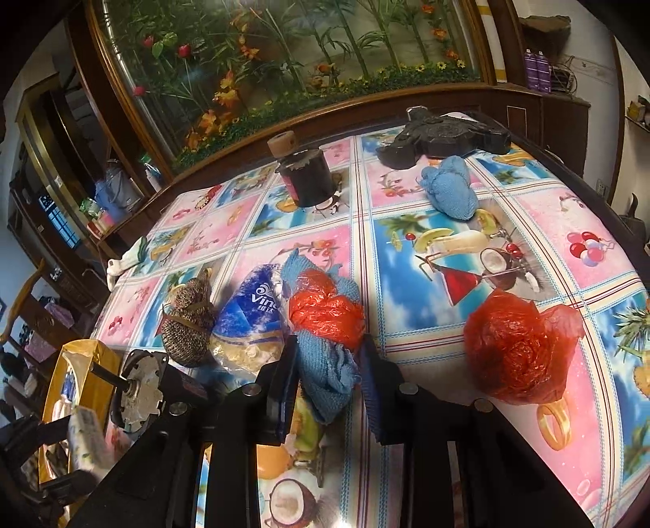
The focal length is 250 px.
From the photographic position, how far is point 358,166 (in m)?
0.330

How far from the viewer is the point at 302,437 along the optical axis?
0.123 meters

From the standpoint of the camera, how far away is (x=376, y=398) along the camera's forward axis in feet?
0.244

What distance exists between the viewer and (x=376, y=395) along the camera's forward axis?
0.075 meters

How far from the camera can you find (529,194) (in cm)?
18.3

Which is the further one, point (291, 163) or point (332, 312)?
point (291, 163)

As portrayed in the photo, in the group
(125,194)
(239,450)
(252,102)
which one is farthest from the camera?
(125,194)

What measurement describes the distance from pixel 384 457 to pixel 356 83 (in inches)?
48.78

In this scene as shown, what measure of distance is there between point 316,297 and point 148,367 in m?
0.119

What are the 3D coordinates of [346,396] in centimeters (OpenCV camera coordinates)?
(0.8, 5.4, 10.5)

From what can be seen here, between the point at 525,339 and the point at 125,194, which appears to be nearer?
the point at 525,339

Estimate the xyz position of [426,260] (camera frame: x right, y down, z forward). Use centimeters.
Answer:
(7.3, -1.4, 17.9)

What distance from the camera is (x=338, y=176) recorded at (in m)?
0.328

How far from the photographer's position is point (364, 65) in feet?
2.686

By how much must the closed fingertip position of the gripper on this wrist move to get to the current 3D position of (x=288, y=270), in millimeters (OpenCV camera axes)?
(-24, -41, 11)

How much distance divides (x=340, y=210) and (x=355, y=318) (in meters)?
0.174

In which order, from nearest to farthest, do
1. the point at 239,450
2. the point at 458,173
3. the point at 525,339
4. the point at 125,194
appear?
the point at 239,450 < the point at 525,339 < the point at 458,173 < the point at 125,194

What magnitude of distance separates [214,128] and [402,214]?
49.15 inches

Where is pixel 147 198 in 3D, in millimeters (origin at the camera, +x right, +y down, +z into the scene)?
(-1149, -504, 1213)

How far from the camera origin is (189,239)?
0.371 metres

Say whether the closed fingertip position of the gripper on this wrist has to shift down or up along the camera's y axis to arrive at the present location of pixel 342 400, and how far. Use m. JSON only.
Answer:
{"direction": "down", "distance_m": 0.018}

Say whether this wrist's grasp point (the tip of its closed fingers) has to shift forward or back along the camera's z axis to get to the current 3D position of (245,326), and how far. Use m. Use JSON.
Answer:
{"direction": "forward", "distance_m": 0.023}

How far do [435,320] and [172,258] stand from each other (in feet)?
1.259

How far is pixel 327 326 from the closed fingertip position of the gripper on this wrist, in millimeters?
24

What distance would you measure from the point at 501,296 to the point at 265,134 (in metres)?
1.194

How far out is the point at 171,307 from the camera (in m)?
0.172
